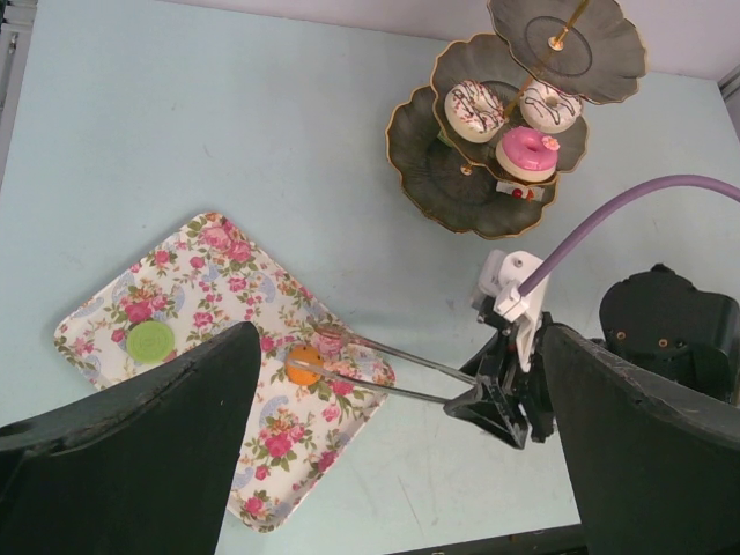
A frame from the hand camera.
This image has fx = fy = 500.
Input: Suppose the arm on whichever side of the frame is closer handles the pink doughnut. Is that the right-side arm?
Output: yes
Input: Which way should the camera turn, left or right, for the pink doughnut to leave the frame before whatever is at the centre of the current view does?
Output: left
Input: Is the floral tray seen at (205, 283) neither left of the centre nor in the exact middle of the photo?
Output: no
